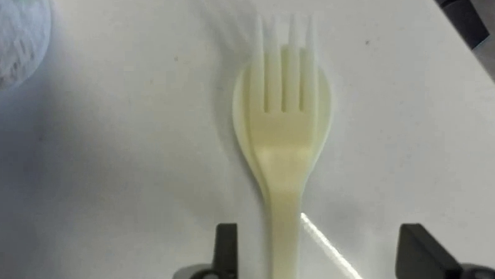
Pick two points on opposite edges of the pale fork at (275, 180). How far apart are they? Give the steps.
Real size ≈ 10.1 cm
Endpoints: (268, 278), (288, 22)
Apparent size = √((288 − 268)² + (278 − 22)²) = 257 px
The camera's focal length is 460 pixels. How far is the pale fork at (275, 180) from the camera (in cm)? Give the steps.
Depth = focal length × real size ÷ apparent size = 460 × 10.1 ÷ 257 = 18.1 cm
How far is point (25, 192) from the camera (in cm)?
18.2
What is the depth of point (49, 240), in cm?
18.8
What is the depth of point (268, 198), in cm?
17.5
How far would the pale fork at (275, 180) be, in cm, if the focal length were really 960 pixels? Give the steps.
Depth = focal length × real size ÷ apparent size = 960 × 10.1 ÷ 257 = 37.7 cm
